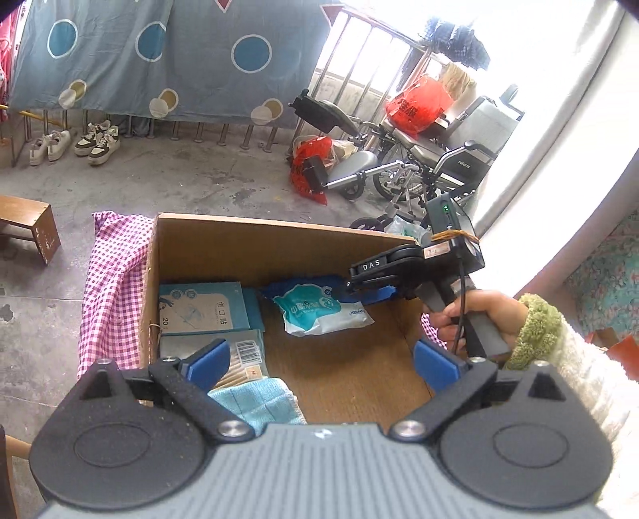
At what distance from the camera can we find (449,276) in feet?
0.989

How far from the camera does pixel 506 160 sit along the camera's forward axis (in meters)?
0.984

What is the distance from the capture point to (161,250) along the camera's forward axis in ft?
1.055

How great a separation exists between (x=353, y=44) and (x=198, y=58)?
86.7 centimetres

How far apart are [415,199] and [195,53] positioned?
139.3cm

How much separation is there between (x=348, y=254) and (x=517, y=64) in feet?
6.294

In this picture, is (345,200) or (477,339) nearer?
(477,339)

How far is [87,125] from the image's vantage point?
1.129 meters

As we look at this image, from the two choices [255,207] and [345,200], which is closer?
[255,207]

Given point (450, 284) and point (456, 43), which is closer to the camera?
point (450, 284)

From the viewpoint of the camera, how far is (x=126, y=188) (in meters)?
1.110

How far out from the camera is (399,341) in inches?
18.24

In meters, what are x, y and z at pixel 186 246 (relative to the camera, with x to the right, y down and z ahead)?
(-0.163, -0.031, 0.331)

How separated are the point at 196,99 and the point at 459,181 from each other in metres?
1.431

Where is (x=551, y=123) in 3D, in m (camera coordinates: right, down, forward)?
(0.817, -0.531, 0.725)

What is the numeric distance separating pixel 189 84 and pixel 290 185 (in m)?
0.826

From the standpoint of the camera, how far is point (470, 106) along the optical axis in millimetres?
1431

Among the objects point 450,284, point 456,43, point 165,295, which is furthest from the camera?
point 456,43

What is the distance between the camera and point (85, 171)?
1.067 metres

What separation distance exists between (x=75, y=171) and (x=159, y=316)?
1.373m

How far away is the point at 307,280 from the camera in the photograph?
0.430 metres

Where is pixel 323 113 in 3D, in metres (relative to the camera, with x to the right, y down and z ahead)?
(0.006, -0.684, 1.156)

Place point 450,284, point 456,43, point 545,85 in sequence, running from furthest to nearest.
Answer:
1. point 456,43
2. point 545,85
3. point 450,284
